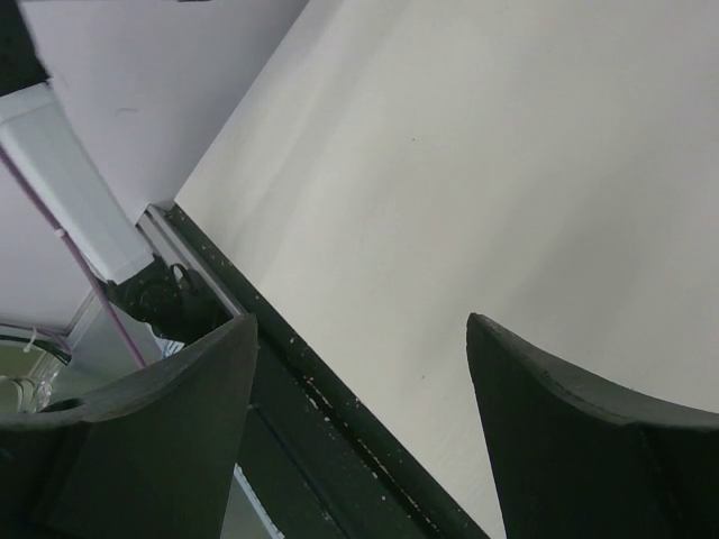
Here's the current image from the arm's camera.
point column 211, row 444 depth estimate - 0.11 m.
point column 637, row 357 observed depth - 0.34 m.
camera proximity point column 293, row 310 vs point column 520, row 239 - Point column 520, row 239.
